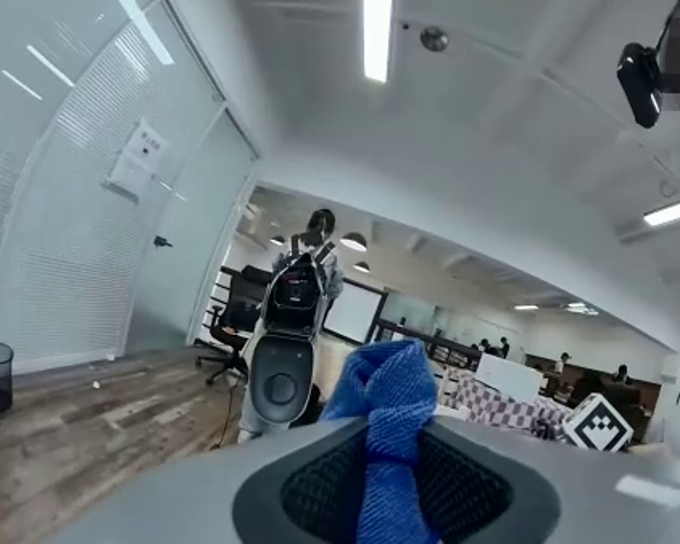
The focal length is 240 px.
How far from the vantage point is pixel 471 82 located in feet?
7.190

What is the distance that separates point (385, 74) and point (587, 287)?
3.729m

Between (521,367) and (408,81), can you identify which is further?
(408,81)

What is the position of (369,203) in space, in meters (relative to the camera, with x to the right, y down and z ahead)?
(0.342, -0.830, 2.882)

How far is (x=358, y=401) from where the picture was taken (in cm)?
9.8

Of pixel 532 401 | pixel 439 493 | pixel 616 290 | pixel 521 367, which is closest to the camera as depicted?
pixel 439 493

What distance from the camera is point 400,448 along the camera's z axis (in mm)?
81

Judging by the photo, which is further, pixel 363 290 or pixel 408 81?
pixel 408 81

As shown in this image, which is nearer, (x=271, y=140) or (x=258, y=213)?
(x=271, y=140)

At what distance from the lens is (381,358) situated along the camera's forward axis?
0.106 m

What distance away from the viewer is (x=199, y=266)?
2622mm

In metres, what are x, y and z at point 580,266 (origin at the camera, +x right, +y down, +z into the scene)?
(3.396, -0.172, 2.442)

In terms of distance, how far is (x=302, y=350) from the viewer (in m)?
1.258

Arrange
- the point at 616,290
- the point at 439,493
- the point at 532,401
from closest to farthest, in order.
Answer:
the point at 439,493
the point at 532,401
the point at 616,290

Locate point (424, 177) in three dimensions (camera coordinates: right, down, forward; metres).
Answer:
(1.024, -1.212, 2.852)

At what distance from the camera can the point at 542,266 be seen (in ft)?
8.287

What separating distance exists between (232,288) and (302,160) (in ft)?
5.871

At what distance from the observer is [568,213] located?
2.561m

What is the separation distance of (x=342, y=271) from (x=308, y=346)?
53.3 centimetres

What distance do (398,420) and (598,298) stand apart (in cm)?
437.9

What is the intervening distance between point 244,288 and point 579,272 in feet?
14.449

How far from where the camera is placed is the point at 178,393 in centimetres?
160.0

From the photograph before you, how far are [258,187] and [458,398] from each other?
3468mm
